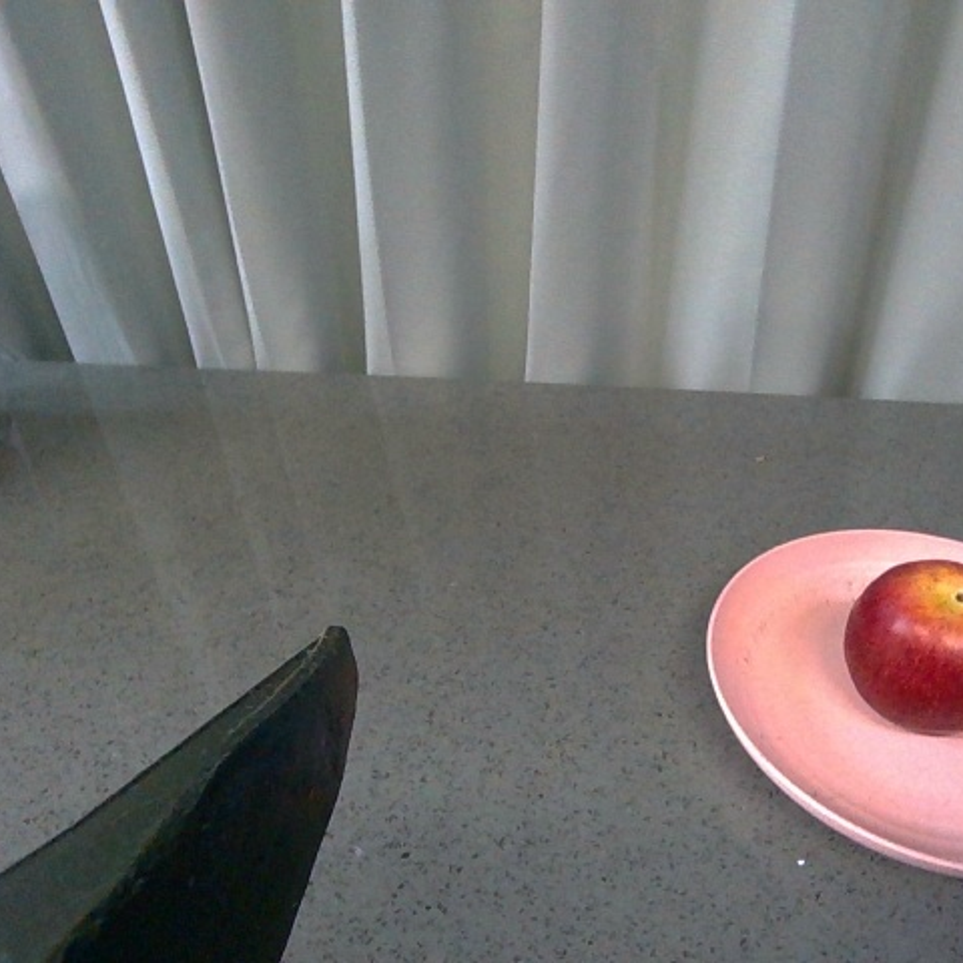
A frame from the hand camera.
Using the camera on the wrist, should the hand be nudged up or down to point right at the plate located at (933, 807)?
down
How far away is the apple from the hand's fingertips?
292 millimeters
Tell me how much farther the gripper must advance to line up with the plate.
158 millimeters
